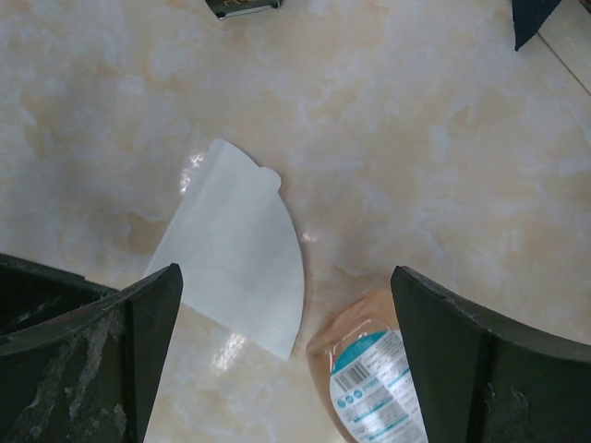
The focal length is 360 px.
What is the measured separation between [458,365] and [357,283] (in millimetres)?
154

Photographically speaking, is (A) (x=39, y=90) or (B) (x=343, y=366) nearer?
(B) (x=343, y=366)

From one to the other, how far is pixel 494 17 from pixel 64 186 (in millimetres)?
324

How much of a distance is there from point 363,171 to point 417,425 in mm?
154

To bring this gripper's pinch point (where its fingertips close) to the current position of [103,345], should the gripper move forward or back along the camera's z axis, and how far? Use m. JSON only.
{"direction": "back", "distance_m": 0.063}

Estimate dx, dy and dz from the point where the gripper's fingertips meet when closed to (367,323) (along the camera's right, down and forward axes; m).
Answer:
(0.043, 0.034, 0.047)

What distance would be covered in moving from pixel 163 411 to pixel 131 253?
116mm

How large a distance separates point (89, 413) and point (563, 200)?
274 millimetres

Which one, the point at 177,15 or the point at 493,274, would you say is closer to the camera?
the point at 493,274

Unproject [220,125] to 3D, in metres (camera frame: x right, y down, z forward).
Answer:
(-0.053, -0.069, 0.254)

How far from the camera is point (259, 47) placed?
0.826 ft

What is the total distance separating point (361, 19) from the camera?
9.66 inches

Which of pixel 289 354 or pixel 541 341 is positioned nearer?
pixel 541 341

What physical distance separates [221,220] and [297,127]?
83 millimetres

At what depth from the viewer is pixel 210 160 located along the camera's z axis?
255 millimetres

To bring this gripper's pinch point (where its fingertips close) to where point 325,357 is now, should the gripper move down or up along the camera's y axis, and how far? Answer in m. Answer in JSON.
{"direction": "down", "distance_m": 0.054}

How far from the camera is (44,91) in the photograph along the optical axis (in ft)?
0.878

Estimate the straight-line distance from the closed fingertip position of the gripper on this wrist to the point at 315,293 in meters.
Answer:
0.104

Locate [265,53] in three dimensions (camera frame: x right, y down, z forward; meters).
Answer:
(-0.021, -0.119, 0.252)

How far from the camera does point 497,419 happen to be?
7.5 centimetres

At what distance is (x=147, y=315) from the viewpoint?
0.113 meters

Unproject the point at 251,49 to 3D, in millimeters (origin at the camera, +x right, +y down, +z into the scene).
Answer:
(-31, -123, 252)

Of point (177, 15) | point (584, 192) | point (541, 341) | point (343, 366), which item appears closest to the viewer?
point (541, 341)

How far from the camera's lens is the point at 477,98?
0.238m

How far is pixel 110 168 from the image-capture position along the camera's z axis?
0.861 ft

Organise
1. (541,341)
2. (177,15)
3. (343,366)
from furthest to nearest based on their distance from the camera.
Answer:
(177,15), (343,366), (541,341)

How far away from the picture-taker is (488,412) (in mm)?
78
